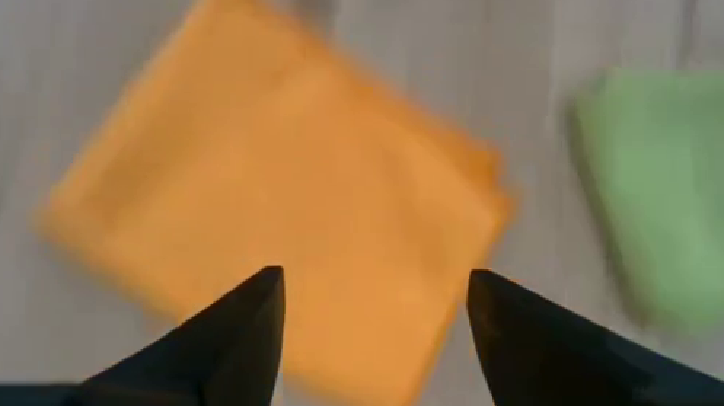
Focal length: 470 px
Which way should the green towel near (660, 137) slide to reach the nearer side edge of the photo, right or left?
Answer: Right
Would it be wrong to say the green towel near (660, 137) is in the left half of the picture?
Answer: Yes
